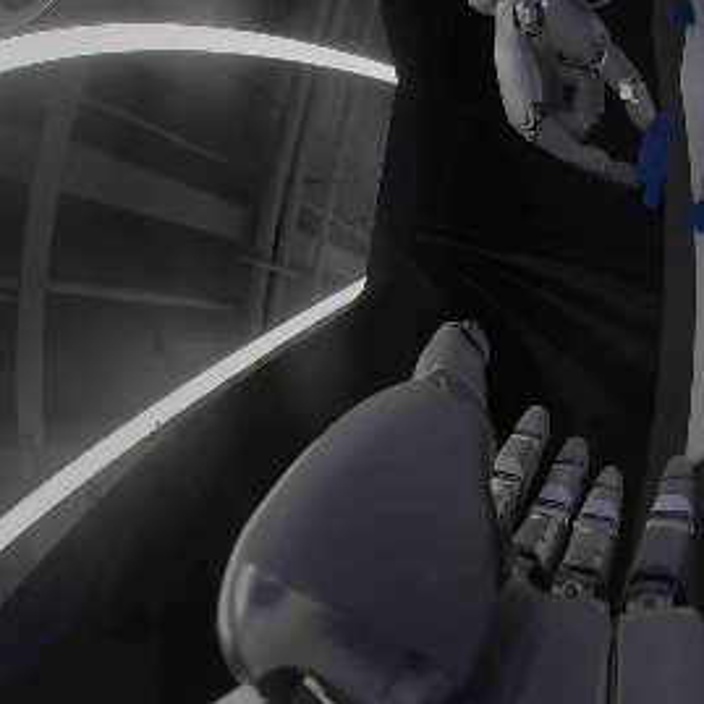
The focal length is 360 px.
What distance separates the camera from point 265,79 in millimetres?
2257

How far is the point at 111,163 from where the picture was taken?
5.188 feet

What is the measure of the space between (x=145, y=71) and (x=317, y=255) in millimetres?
1670

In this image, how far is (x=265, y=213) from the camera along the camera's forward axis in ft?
7.595

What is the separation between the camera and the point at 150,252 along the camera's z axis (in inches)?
80.34

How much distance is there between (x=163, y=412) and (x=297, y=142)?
1.748 m

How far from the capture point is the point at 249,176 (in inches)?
94.68

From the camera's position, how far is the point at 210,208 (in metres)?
2.102

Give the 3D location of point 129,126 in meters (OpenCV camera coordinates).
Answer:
(-1.284, -0.980, 1.702)

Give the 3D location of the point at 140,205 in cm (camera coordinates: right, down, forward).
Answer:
(-117.5, -62.2, 175.9)

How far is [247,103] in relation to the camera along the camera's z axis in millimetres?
2220

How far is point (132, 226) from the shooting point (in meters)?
1.910

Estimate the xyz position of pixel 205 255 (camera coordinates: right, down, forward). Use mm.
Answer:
(-1002, -514, 2340)

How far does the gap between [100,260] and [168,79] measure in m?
0.903

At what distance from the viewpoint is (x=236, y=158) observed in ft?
7.500
